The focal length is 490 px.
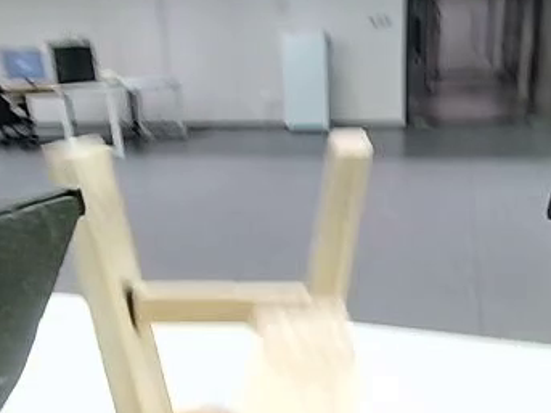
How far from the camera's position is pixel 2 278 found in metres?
0.080

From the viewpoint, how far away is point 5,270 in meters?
0.080

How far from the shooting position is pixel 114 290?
0.863 feet

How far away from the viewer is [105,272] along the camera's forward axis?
0.257 m

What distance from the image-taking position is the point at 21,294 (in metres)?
0.084

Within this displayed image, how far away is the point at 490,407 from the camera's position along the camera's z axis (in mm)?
380

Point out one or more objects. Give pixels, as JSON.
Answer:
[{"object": "leg", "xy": [281, 404]}]

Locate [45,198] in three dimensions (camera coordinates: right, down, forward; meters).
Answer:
(-0.041, -0.002, 0.092)

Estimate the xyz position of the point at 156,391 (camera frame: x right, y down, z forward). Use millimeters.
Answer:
(-68, 107, 300)

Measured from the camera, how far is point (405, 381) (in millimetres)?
418

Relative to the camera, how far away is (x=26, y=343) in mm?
87
